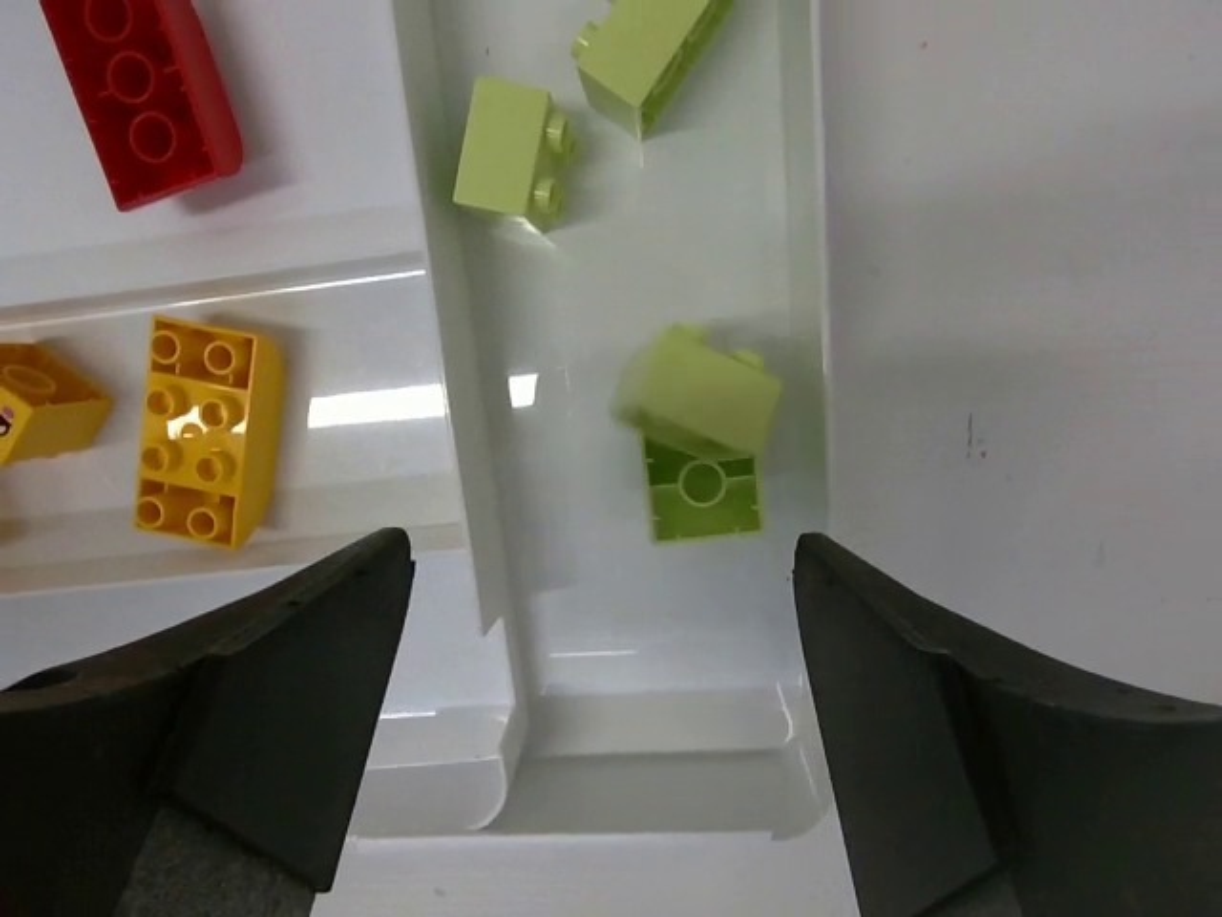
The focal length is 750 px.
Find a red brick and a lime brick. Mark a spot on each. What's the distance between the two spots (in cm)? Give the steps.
Red brick: pixel (140, 86), depth ~ 19.8 cm
Lime brick: pixel (697, 409), depth ~ 20.4 cm
Gap in the image plane ~ 17.2 cm
Depth gap = 20.4 - 19.8 = 0.6 cm
Straight-line distance = sqrt(gap in the image plane**2 + depth gap**2) = sqrt(17.2**2 + 0.6**2) = 17.2 cm
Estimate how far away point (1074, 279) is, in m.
0.215
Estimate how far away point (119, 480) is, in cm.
23.5
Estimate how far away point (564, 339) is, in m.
0.224
